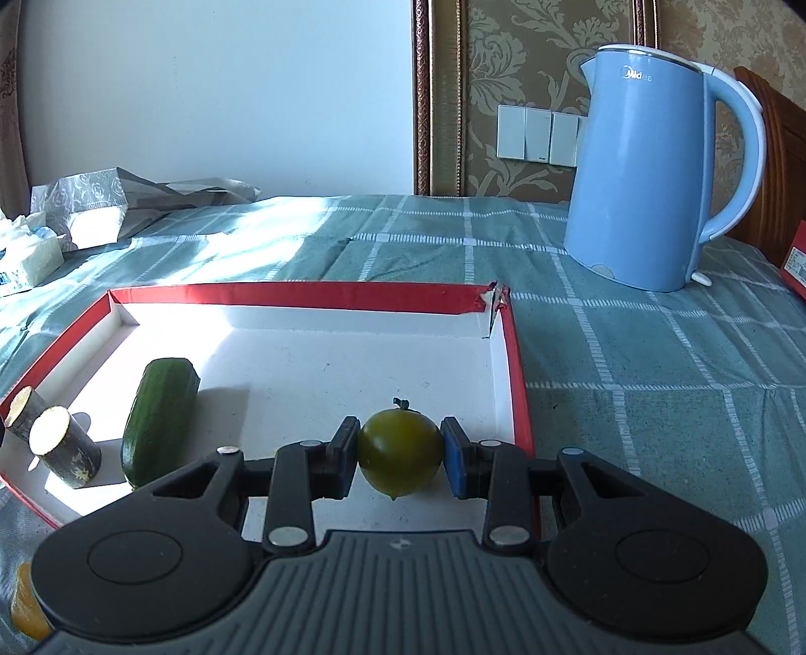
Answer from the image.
Looking through the camera, how would the blue kettle located at column 655, row 167 have to move, left/right, up/down and forward/back, to end up at the red-rimmed white tray located at column 303, row 295? (in centimeters)
Answer:
Left by 28.8 centimetres, down by 12.3 centimetres and back by 1.4 centimetres
Would carrying the round green fruit located at column 401, row 451 to the blue kettle located at column 655, row 167 move it farther from the camera or closer to the camera?
Answer:
Farther
To reach the blue kettle located at column 655, row 167, does the round green fruit located at column 401, row 451 need to go left or right, judging by the image?
Answer:
Right
